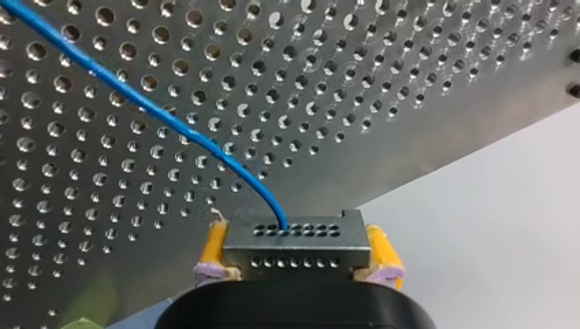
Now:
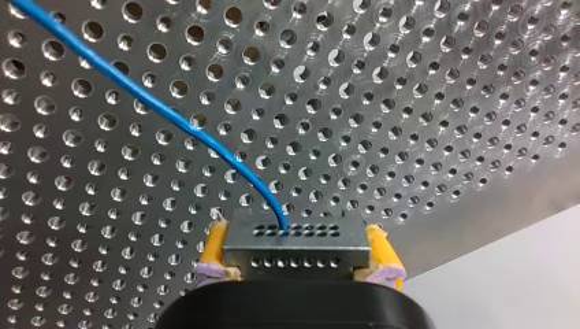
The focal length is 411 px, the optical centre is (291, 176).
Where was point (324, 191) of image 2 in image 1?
[281, 90]
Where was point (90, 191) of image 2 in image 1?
[31, 80]
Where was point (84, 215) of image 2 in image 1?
[26, 109]
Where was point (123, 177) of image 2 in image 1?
[64, 64]
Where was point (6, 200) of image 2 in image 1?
out of view
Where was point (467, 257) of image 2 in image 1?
[436, 175]
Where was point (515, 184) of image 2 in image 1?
[480, 90]
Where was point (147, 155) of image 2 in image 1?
[87, 38]
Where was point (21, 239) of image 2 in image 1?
out of view
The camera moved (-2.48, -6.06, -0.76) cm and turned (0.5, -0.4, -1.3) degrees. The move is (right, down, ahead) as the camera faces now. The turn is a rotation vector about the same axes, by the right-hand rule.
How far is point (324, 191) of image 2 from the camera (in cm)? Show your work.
Same point in image 1: (281, 90)
Lens distortion: small
Corrected for the turn = (281, 90) rotated by (-0.5, 0.4, 1.3) degrees = (286, 94)
Disparity in y = 94 - 191 = -97 px
Pixels from centre = 94 - 176 = -82 px
Depth = (focal length * move down - pixels from centre * move ahead) / disparity = (411 * (-6.06) - (-82) * (-0.76)) / (-97) = (-2490.66 - 62.32) / (-97) = -2552.98 / (-97) = 26.3 cm
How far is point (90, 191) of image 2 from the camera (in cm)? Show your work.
Same point in image 1: (31, 80)
Lens distortion: small
Corrected for the turn = (31, 80) rotated by (-0.5, 0.4, 1.3) degrees = (38, 78)
Disparity in y = 78 - 191 = -113 px
Pixels from centre = 78 - 176 = -98 px
Depth = (focal length * move down - pixels from centre * move ahead) / disparity = (411 * (-6.06) - (-98) * (-0.76)) / (-113) = (-2490.66 - 74.48) / (-113) = -2565.14 / (-113) = 22.7 cm
